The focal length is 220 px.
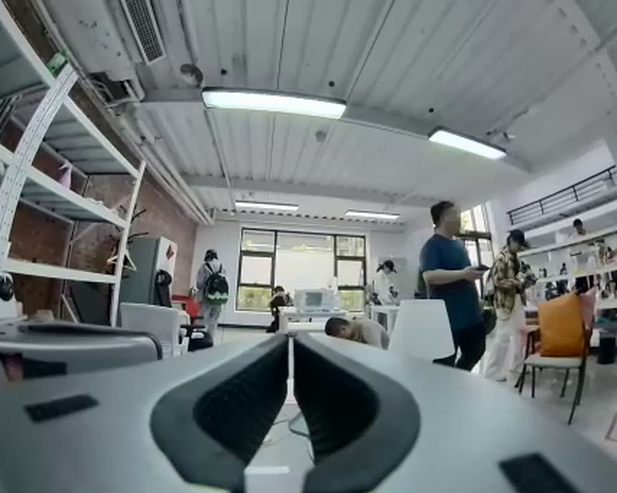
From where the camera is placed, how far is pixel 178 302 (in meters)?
2.986

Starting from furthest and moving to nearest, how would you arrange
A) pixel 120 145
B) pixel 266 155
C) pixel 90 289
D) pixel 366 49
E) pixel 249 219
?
1. pixel 249 219
2. pixel 266 155
3. pixel 120 145
4. pixel 366 49
5. pixel 90 289

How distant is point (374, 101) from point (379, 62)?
18.94 inches

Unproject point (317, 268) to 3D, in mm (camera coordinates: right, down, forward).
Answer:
(219, 540, 5417)

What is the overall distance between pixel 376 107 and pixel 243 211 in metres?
3.980

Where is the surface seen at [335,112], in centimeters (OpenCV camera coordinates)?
(25.8, -116.6, 169.6)

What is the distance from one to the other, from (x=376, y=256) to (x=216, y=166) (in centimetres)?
432.3

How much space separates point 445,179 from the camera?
11.777ft

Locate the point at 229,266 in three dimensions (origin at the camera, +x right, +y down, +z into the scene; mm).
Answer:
(-1906, 509, 5042)

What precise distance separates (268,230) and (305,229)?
3.086 ft

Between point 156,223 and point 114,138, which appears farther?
point 156,223

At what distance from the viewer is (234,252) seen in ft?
16.763

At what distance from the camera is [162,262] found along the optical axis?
2207mm

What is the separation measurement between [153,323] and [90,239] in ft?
3.995

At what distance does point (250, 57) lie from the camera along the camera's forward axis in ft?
4.730

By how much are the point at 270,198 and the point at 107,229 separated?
3.151 meters

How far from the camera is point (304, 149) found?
2.867 metres

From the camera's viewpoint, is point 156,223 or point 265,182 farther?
point 265,182

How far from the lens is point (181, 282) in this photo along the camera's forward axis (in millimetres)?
4198

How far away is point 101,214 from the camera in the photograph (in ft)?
3.554

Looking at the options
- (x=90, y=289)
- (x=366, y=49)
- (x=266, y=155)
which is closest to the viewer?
(x=90, y=289)

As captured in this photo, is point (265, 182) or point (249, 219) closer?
point (265, 182)

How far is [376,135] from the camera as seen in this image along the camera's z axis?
254.2 centimetres
